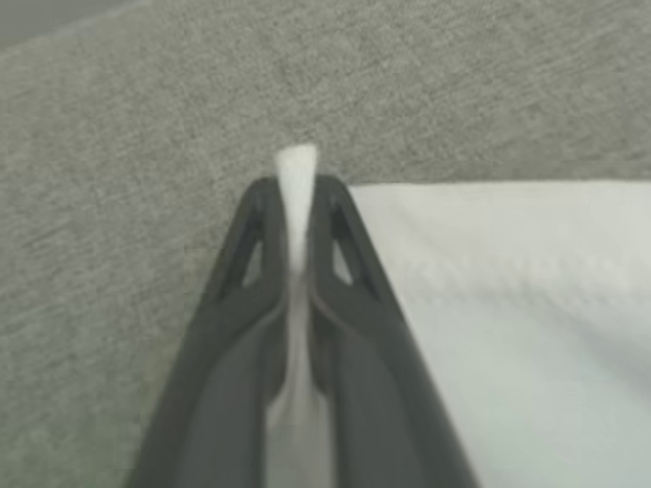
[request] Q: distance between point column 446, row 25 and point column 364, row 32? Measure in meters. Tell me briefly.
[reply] That's roughly 0.016 metres.
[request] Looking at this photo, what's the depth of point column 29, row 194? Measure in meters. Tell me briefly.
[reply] Around 0.120 metres.
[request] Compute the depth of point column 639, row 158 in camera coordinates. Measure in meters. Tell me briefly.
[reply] Around 0.111 metres.
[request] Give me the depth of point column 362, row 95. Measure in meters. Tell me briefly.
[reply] It's about 0.121 metres away.
